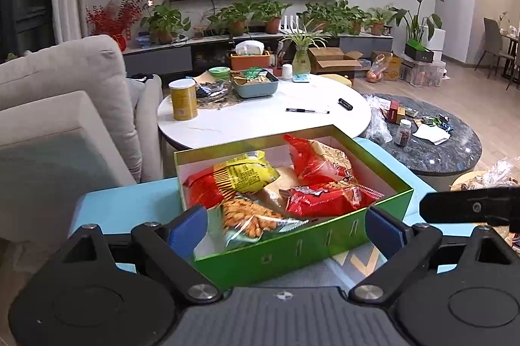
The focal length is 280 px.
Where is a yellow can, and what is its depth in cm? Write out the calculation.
Pixel: (182, 89)
Opposite edges: (181, 79), (187, 120)
Apparent size = √((187 - 181)² + (120 - 79)²) = 41 px
Physical size ≈ 13.0 cm
Distance from the camera = focal length · physical size / apparent size = 280 · 13.0 / 41 = 88.8 cm
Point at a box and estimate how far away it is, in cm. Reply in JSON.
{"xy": [270, 258], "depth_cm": 27.7}
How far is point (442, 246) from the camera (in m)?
0.084
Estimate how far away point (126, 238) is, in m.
0.083
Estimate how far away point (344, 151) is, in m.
0.469
